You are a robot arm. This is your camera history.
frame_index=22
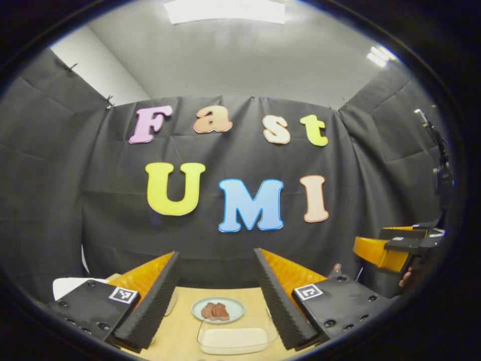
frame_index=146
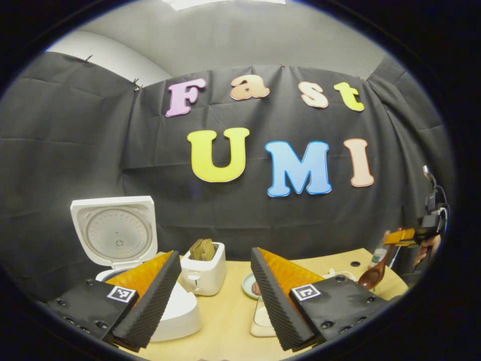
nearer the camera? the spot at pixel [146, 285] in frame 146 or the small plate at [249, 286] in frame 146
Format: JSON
{"value": "spot at pixel [146, 285] in frame 146"}
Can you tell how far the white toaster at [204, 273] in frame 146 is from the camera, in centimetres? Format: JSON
{"value_cm": 43.9}
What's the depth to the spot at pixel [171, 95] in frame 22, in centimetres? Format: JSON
{"value_cm": 221.7}
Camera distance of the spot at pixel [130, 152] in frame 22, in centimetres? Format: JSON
{"value_cm": 84.4}
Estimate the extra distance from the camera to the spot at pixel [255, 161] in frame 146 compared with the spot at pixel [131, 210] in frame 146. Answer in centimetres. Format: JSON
{"value_cm": 47.8}
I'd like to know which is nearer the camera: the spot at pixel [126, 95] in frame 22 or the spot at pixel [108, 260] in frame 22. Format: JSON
{"value": "spot at pixel [108, 260] in frame 22"}
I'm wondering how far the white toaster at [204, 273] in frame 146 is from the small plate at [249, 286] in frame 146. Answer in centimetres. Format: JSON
{"value_cm": 22.6}
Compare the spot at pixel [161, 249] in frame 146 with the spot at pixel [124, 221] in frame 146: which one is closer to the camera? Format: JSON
{"value": "spot at pixel [124, 221] in frame 146"}
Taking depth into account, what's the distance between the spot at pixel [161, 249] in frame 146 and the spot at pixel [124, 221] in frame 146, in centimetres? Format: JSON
{"value_cm": 67.2}
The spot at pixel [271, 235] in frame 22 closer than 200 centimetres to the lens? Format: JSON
{"value": true}
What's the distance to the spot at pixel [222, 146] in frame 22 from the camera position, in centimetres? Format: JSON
{"value_cm": 93.7}
